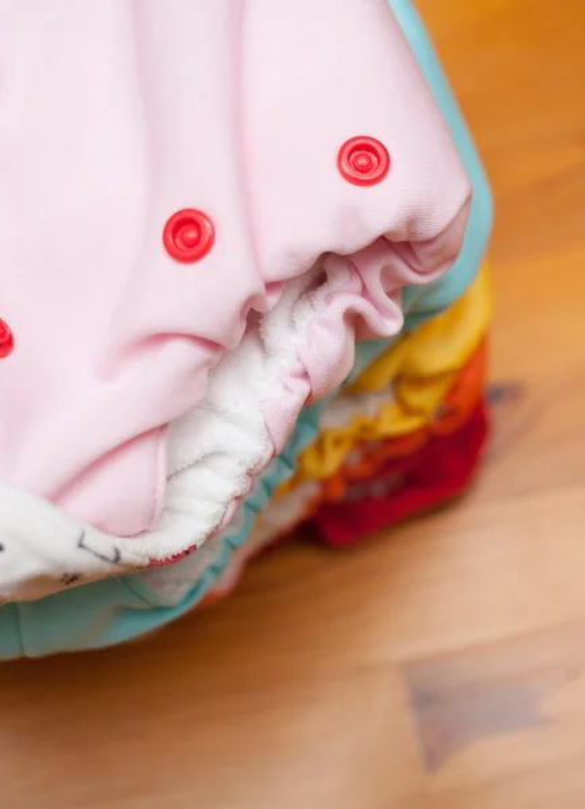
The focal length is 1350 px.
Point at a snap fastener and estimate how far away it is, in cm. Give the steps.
Location: (364, 161)
Endpoints: (339, 157), (388, 165)
Span in the image = sqrt((388 - 339)^2 + (165 - 157)^2) = 50 px
Physical span: about 1.2 cm
Distance = focal length * physical span / span in the image = 1350 * 1.2 / 50 = 32.4 cm
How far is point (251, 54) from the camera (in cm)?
32.2
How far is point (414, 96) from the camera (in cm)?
32.2
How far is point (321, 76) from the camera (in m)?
0.318
